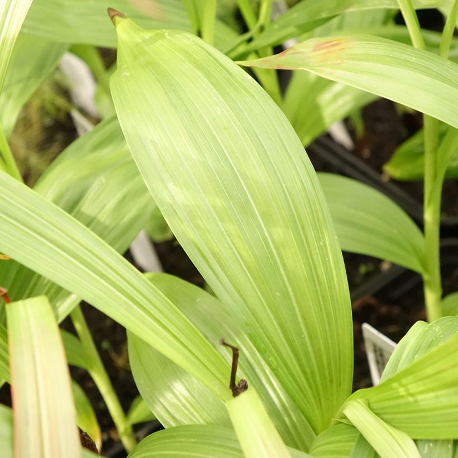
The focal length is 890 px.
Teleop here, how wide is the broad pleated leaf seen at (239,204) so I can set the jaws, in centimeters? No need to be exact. ~5 cm
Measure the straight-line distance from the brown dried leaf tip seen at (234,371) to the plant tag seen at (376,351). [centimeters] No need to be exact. ~16 cm
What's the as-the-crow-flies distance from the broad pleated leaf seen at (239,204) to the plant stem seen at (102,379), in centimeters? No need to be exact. ~18 cm
